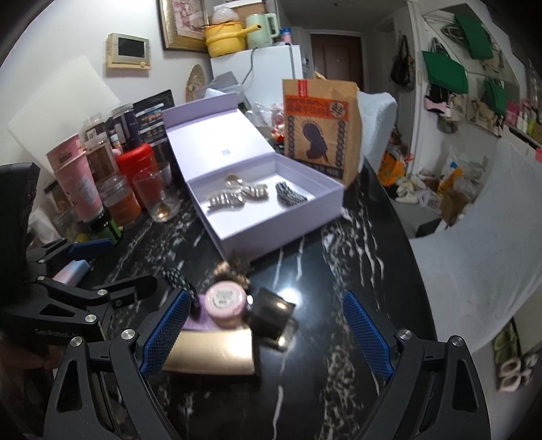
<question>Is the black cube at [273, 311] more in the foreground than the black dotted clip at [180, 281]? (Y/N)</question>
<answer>Y</answer>
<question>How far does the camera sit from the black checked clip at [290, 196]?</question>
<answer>36.5 centimetres</answer>
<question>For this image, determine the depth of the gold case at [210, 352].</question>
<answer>16.3 centimetres</answer>
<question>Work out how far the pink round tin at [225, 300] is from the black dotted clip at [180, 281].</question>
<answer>7.1 centimetres</answer>
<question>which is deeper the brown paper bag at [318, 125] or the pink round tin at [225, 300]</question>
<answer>the brown paper bag</answer>
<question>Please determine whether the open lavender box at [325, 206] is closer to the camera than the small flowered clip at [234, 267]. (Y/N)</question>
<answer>N</answer>
